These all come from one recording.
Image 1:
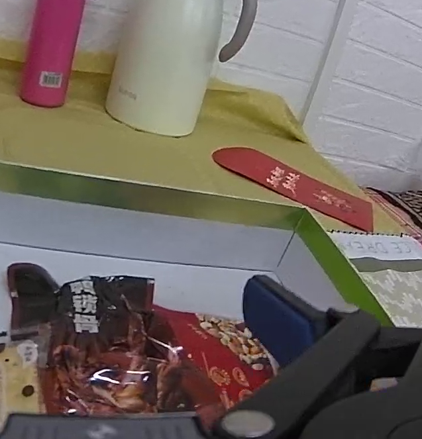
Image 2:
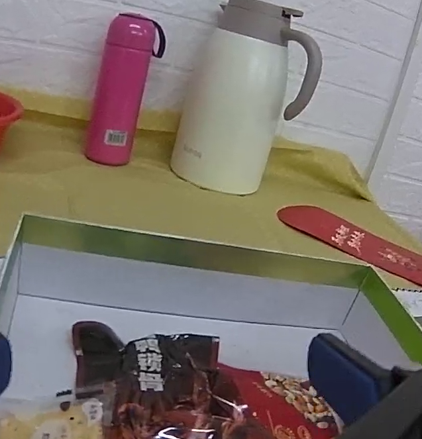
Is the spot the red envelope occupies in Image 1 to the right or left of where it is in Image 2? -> left
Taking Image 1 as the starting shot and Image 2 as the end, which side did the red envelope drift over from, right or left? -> left
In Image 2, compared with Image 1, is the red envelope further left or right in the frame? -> right
